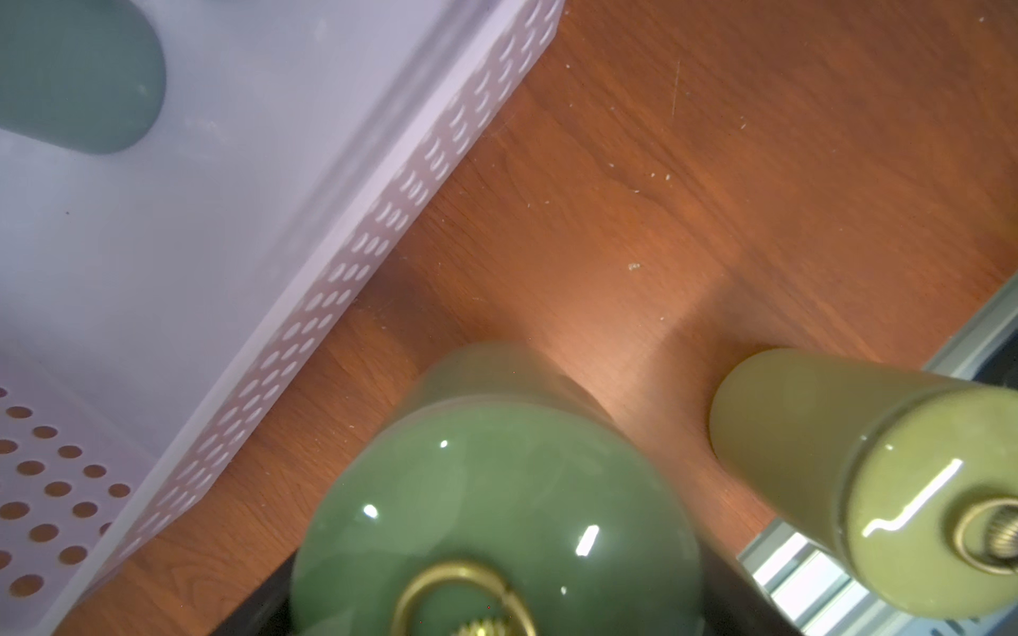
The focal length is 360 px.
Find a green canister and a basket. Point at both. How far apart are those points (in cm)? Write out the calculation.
Green canister: pixel (875, 451), depth ≈ 11.6 cm
Basket: pixel (189, 253), depth ≈ 19.3 cm
Offset across the image ≈ 30.1 cm
Depth offset = 19.3 - 11.6 = 7.7 cm
Straight-line distance = √(offset across the image² + depth offset²) = √(30.1² + 7.7²) = 31.1 cm
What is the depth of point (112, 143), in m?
0.172
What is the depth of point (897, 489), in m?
0.114
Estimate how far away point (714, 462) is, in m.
0.205
